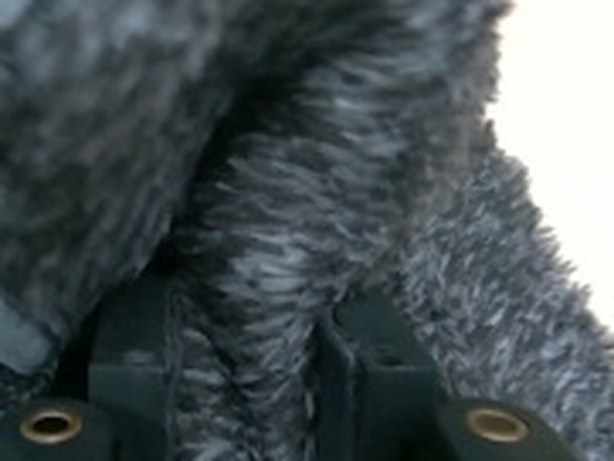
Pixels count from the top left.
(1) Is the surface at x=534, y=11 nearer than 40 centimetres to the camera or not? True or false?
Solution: true
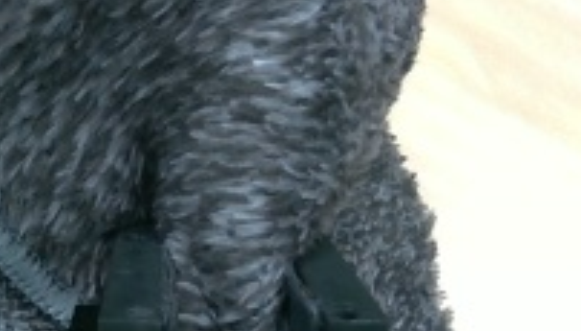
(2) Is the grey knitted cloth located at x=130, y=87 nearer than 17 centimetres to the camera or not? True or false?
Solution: true
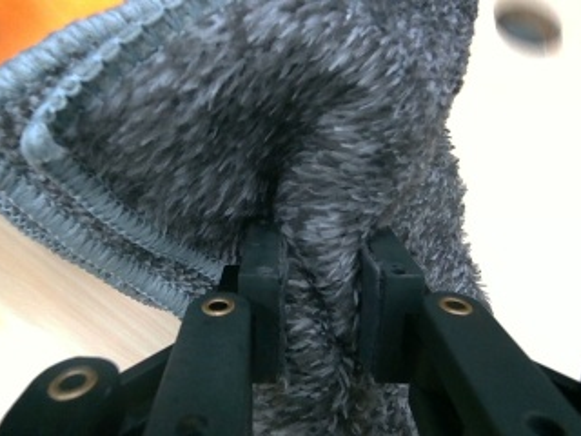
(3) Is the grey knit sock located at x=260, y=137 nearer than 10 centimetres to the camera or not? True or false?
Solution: true
